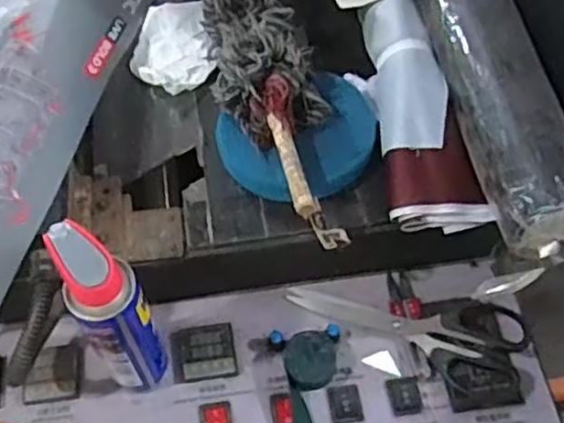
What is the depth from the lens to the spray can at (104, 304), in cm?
54.9
